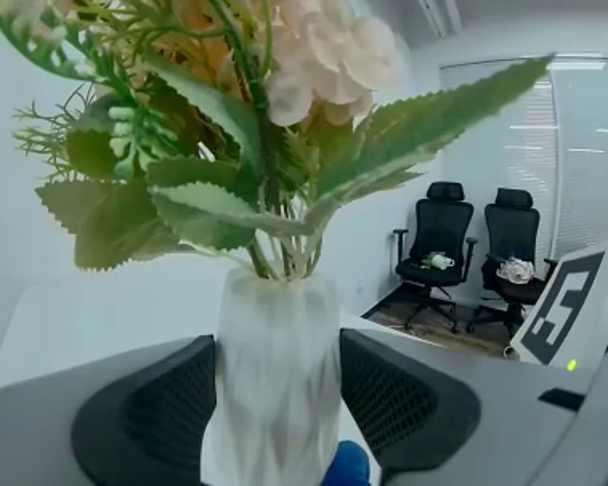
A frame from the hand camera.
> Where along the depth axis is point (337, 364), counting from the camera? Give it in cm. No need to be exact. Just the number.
9
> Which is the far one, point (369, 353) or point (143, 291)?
point (143, 291)
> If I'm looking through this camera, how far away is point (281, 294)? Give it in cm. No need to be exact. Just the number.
9
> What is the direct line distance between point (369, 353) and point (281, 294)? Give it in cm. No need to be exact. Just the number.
4
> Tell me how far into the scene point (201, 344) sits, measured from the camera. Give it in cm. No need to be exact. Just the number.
8
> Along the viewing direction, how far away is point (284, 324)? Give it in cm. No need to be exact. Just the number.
9
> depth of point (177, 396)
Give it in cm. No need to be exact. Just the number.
7
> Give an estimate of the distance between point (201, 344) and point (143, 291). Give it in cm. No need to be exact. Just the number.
61
